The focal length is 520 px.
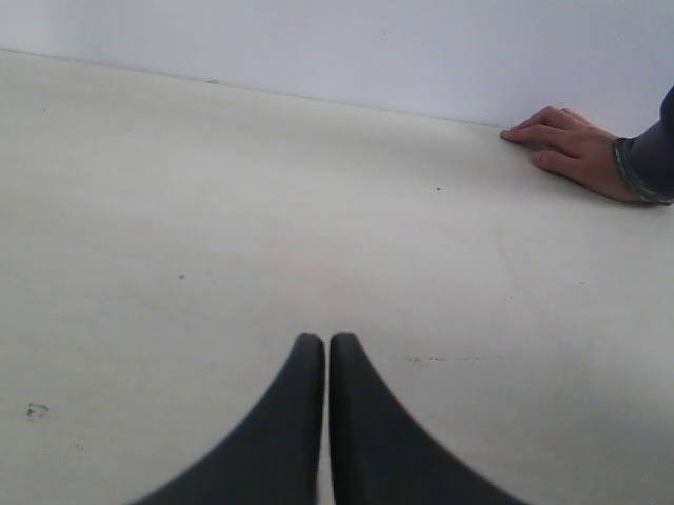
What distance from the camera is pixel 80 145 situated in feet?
1.65

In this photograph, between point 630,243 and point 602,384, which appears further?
point 630,243

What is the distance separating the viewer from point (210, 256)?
1.284 ft

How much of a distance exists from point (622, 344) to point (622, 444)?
86 mm

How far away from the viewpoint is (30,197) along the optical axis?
1.405 ft

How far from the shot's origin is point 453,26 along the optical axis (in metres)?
0.59

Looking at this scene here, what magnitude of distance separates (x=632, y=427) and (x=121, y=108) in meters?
0.55

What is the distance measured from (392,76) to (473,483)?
61.1 cm

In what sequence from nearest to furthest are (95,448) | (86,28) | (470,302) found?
(95,448)
(470,302)
(86,28)

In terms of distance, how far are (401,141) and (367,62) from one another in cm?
11.5

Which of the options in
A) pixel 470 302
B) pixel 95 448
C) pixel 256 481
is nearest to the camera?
pixel 256 481

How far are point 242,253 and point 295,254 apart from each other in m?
0.04

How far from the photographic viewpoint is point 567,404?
0.32 m

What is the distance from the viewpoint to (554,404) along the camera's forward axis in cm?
31.7

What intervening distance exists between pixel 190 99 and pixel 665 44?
53.3 cm

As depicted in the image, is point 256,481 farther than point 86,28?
No

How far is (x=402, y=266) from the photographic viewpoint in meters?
0.41

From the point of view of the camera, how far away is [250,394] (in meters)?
0.30

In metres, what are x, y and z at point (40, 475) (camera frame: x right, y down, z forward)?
(-0.141, 0.117, 0.250)

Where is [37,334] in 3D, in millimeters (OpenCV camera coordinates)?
(-180, 63, 317)

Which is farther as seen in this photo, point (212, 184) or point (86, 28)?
point (86, 28)

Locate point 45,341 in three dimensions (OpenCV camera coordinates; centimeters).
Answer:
(-17.3, 6.6, 31.3)

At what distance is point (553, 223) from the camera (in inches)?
18.95
